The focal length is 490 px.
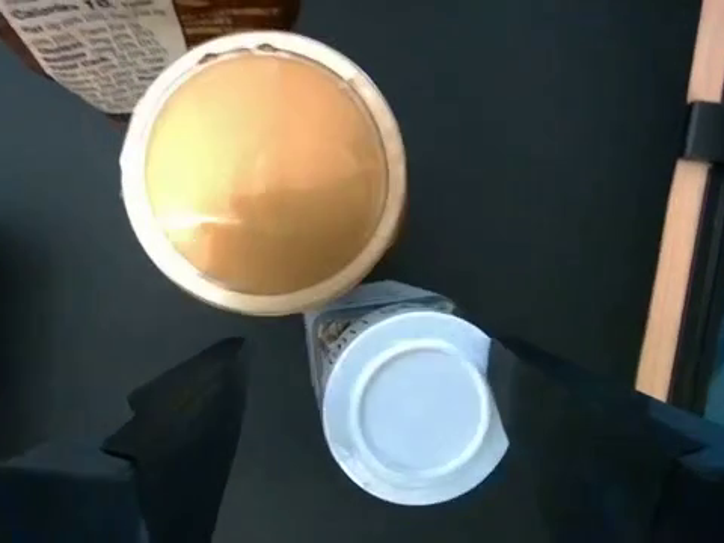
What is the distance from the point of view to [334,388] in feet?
0.34

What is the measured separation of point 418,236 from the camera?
0.23m

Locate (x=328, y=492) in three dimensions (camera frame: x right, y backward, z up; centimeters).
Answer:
(-1.6, -22.2, -10.1)

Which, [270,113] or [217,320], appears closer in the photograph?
[270,113]

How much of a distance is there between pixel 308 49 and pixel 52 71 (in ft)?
0.27

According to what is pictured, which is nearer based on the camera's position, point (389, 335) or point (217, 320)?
point (389, 335)

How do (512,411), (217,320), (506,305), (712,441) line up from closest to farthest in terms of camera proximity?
(712,441) → (512,411) → (217,320) → (506,305)

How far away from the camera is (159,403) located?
6.9cm

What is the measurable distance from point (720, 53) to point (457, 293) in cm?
15.7

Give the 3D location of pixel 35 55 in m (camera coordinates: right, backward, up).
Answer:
(-0.087, -0.122, 0.058)

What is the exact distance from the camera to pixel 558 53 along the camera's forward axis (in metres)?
0.23

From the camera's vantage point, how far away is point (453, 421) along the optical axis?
108 mm

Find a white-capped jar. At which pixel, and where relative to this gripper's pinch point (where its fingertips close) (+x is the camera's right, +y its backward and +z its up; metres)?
(412, 400), offset (0.011, 0.003, -0.008)

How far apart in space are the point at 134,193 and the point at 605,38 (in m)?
0.23

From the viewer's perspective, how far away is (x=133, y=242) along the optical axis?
0.20 meters

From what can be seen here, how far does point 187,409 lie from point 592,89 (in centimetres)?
23.7

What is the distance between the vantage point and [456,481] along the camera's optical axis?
0.11 metres

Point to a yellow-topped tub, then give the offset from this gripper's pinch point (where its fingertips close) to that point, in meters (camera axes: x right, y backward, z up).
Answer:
(264, 166), offset (-0.020, 0.009, 0.042)

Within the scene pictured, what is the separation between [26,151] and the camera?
0.19 metres
